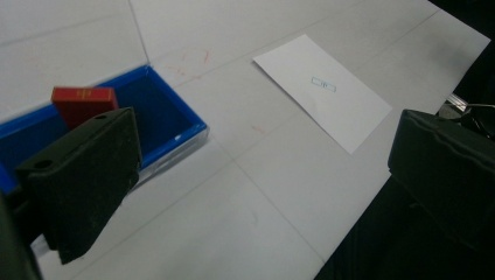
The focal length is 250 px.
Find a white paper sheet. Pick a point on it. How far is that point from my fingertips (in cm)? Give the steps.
Where the fingertips would meet: pixel (258, 129), depth ≈ 10.8 cm
White paper sheet: pixel (346, 107), depth ≈ 28.6 cm
Ahead = object depth - fingertip depth = 28.6 - 10.8 = 17.8 cm
Right of the fingertips ≈ 10.7 cm
Down from the fingertips ≈ -3.2 cm
Total distance = √(ahead² + right² + down²) = √(17.8² + 10.7² + (-3.2)²) = 21.0 cm
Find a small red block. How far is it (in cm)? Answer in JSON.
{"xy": [79, 102], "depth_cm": 15.1}
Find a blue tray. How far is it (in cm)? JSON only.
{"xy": [172, 130], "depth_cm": 20.2}
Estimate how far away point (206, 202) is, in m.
0.19
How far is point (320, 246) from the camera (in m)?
0.20
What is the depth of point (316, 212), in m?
0.21
